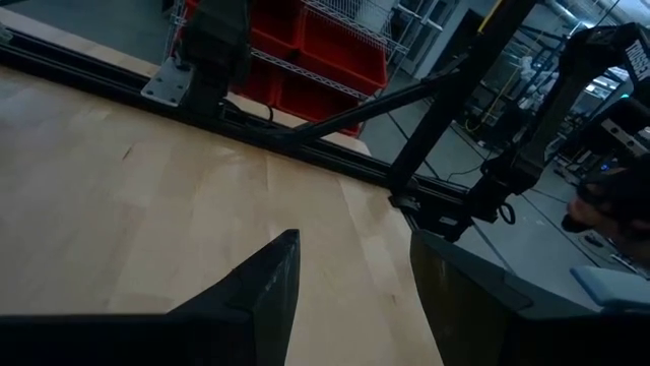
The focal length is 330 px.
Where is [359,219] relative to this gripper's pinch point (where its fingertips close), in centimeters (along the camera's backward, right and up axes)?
(-38.7, 3.8, -3.1)

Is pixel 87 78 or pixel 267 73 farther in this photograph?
pixel 267 73

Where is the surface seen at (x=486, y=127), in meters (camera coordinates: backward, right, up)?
(-5.026, 2.454, 0.898)

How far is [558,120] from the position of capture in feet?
1.994

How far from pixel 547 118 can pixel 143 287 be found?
0.694 meters

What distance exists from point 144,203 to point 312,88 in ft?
5.531

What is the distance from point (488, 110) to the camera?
5038 mm

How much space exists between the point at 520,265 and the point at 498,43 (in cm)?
254.8

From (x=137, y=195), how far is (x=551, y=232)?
421.0cm

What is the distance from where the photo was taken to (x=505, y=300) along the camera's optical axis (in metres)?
0.061

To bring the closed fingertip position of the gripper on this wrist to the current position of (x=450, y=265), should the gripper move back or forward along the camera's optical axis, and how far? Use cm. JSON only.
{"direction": "back", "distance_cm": 3.1}

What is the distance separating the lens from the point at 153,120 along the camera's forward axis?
45.7 cm

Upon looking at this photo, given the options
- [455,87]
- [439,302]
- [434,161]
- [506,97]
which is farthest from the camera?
[506,97]

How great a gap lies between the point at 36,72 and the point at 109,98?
0.083 m

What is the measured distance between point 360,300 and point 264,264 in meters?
0.308

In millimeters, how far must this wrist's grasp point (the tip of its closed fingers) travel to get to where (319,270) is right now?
273

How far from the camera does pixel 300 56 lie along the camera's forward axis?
1.753 metres

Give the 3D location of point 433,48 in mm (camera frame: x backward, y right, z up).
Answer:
(-4323, 1400, 1820)

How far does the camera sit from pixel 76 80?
0.431 meters

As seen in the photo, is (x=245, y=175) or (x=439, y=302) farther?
(x=245, y=175)

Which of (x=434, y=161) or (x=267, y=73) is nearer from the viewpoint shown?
(x=267, y=73)

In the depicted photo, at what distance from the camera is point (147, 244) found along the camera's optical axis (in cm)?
29.7

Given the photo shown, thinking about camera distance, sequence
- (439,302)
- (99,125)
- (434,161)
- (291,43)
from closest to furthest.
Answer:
(439,302) → (99,125) → (291,43) → (434,161)

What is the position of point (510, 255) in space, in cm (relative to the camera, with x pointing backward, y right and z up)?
(-261.0, 146.4, -55.6)

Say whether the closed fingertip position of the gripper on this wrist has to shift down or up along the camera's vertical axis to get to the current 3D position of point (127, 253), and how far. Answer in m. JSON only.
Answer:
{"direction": "down", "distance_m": 0.039}

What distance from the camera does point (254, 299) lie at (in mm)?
62

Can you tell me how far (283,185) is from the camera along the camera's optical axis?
476 mm
